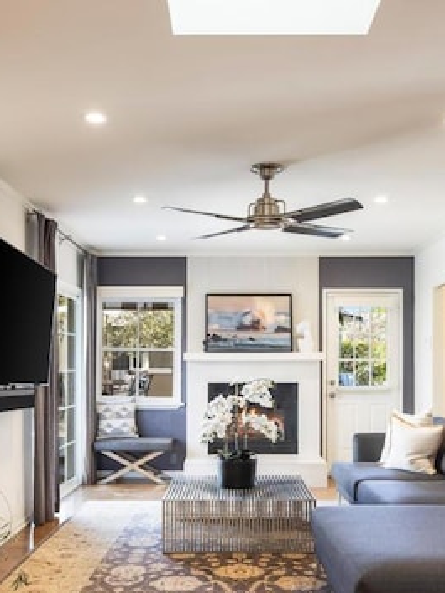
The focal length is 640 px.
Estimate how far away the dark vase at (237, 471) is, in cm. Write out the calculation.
Opposite edges: (237, 453), (237, 490)
True size ≈ 24.5 cm
Size in the image = 490 - 453 = 37 px
Depth = focal length · true size / size in the image = 640 · 24.5 / 37 = 423.8 cm
